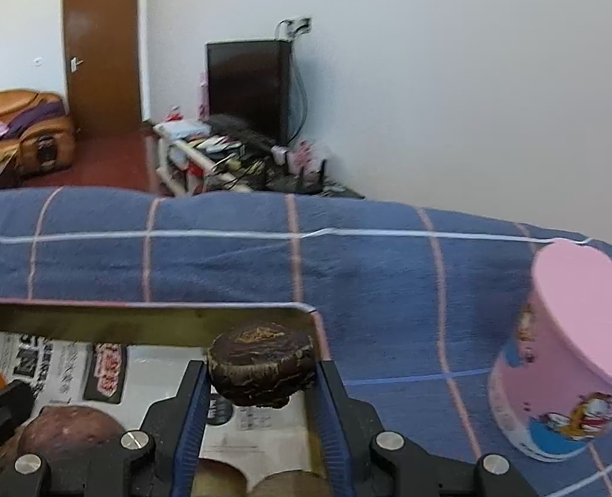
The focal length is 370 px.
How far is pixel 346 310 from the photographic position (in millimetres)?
210

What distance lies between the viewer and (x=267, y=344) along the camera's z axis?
0.366 feet

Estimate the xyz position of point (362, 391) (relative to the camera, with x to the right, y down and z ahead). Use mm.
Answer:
(33, 77, 187)

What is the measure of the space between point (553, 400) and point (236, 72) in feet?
5.78

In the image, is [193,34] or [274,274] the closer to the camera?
[274,274]

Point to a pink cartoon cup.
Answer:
[586,349]

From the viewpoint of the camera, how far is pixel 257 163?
1424mm

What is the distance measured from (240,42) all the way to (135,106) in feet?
9.50

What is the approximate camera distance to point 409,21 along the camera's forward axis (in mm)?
941

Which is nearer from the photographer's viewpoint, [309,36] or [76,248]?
[76,248]

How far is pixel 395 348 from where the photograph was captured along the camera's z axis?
0.685ft

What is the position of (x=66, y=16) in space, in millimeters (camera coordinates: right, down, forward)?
(-2464, -2643, 2720)

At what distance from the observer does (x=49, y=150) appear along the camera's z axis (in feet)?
8.06

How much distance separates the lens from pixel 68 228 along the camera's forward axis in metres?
0.21

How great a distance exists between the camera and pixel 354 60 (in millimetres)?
1180

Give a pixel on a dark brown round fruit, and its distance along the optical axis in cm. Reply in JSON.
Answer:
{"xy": [261, 364], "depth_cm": 10.5}

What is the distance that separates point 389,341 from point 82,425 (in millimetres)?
170

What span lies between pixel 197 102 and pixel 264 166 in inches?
57.87

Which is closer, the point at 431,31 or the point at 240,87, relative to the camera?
the point at 431,31
